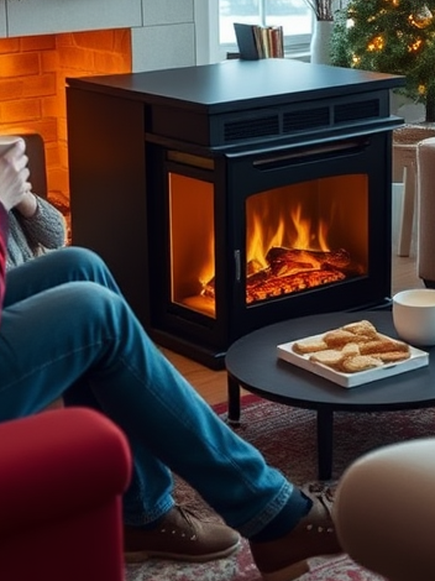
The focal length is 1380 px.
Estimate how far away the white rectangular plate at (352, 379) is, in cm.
296.7
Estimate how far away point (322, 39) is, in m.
5.672
